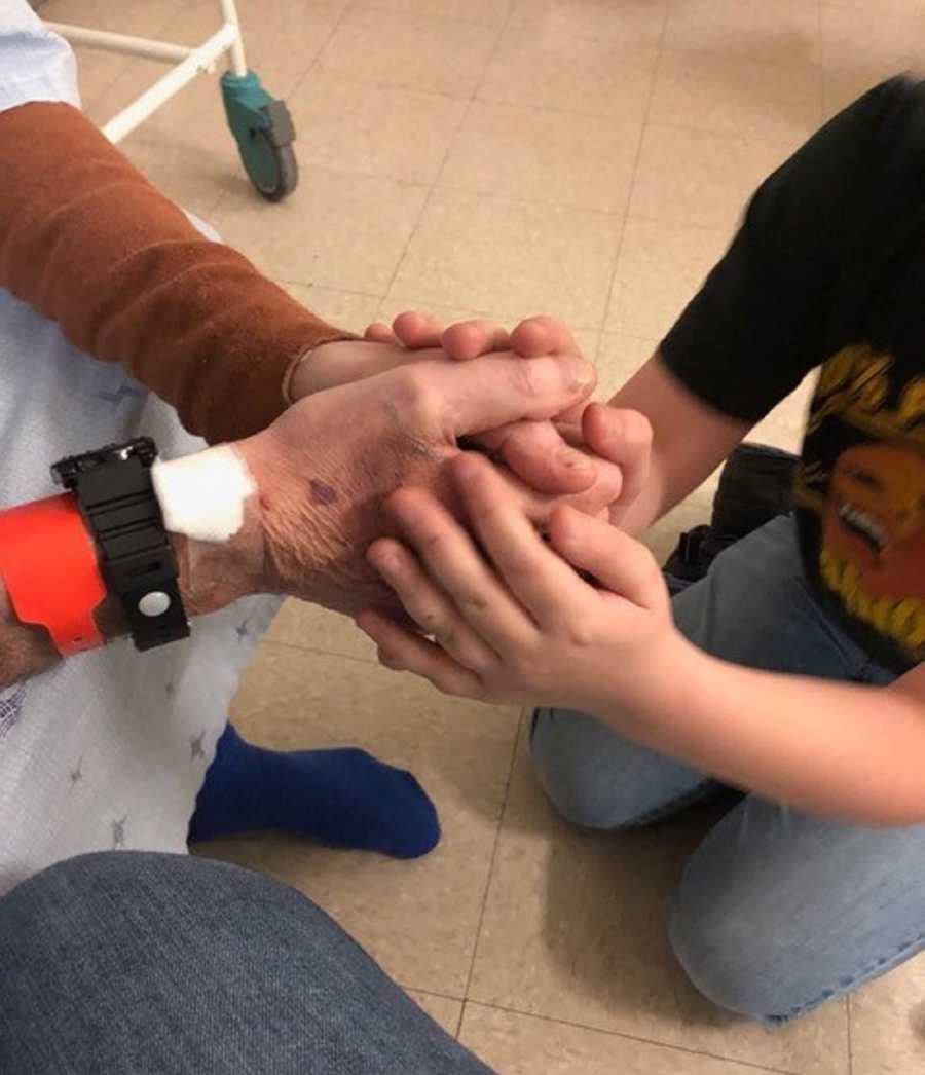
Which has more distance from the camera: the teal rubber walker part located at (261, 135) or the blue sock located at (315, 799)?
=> The teal rubber walker part.
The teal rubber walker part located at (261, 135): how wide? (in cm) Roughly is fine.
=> 5 centimeters.
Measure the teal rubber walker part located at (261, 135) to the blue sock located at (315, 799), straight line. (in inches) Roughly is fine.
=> 28 inches.
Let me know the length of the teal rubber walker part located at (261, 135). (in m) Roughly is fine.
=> 0.13 meters.
